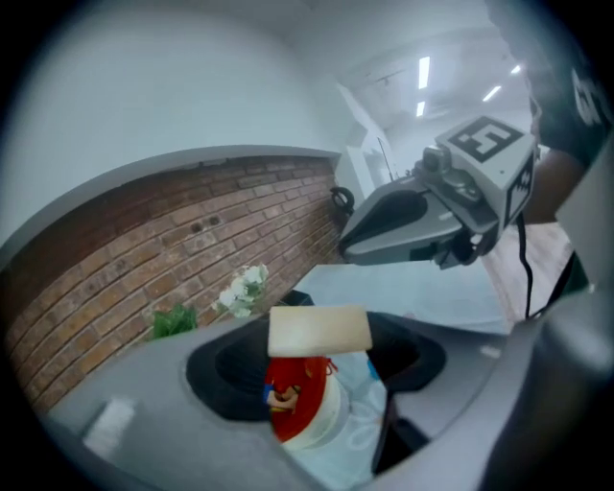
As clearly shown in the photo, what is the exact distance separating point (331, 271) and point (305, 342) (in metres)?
0.660

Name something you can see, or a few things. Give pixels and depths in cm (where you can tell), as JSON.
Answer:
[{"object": "beige block", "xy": [318, 330], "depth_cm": 7.3}, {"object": "red container", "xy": [296, 400]}]

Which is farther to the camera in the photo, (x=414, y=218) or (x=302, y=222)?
(x=302, y=222)

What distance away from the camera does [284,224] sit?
0.727 metres

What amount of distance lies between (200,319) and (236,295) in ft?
0.702

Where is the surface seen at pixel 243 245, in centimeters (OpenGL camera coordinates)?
(-28.5, -1.1, -55.5)

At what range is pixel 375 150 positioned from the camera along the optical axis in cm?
193.2

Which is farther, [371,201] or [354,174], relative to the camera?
[354,174]

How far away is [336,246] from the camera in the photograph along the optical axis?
1.063 meters

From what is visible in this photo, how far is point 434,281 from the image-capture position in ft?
1.241

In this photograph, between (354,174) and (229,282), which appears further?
(354,174)

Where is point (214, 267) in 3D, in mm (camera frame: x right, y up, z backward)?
(-355, -90, -458)

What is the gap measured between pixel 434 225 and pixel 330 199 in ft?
3.409

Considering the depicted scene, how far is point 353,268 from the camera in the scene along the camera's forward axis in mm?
668

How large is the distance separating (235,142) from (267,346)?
0.602 meters

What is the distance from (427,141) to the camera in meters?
3.064

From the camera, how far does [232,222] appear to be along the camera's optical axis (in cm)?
53.0

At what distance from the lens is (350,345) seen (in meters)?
0.068
